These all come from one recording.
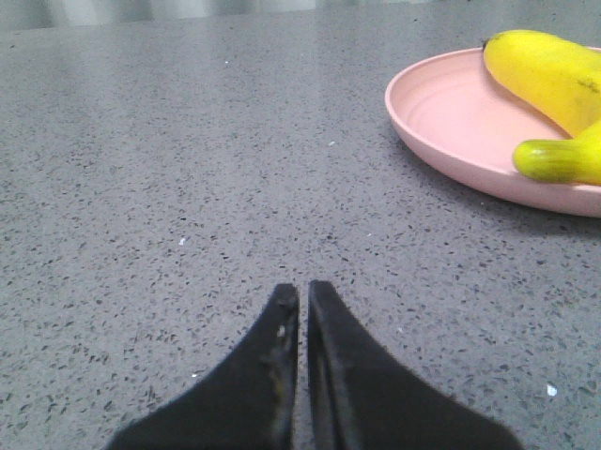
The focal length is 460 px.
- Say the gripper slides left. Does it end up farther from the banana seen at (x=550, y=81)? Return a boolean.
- true
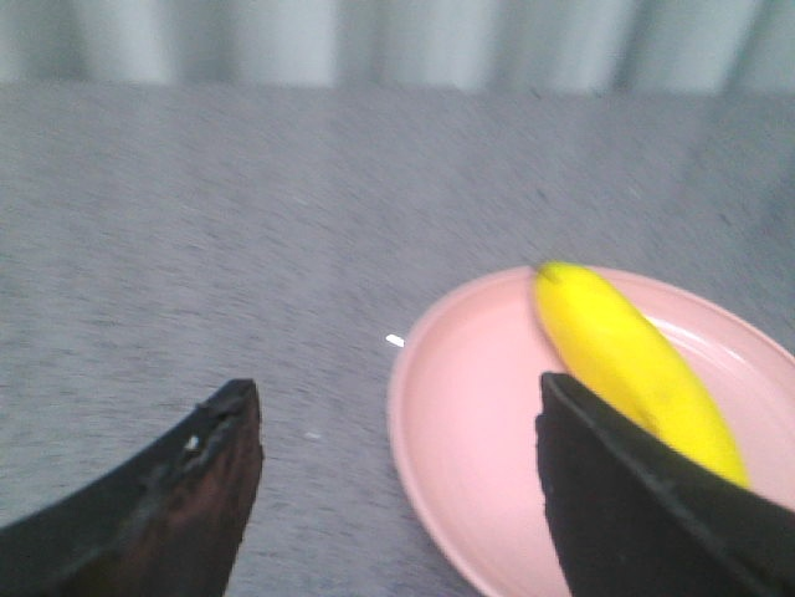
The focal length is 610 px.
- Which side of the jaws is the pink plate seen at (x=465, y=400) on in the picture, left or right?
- right
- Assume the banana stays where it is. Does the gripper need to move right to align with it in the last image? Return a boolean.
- true
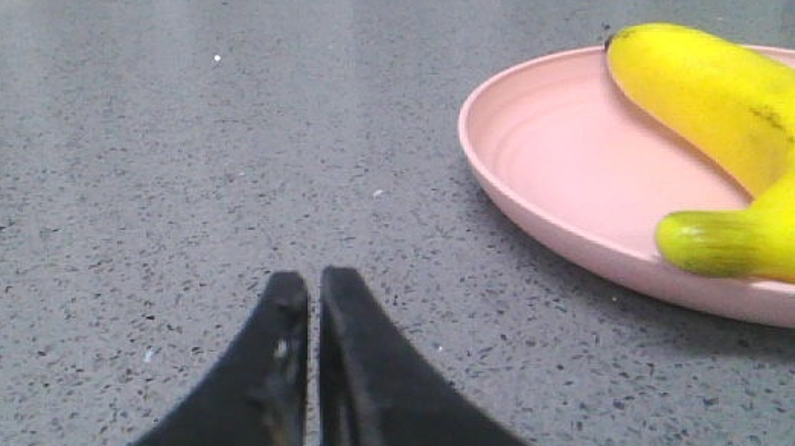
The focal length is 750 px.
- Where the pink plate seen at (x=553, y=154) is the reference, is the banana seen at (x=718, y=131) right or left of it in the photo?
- right
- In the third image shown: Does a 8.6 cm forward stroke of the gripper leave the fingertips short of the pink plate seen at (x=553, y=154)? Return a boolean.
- true
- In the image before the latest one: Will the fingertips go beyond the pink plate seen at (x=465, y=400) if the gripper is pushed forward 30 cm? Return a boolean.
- true
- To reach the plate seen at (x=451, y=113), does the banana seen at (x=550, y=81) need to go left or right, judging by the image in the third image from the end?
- left
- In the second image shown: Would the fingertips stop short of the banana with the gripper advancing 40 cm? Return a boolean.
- false
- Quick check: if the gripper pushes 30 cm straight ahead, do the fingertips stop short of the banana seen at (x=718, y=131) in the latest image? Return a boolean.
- false
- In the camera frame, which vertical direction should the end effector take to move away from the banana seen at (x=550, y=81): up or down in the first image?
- down
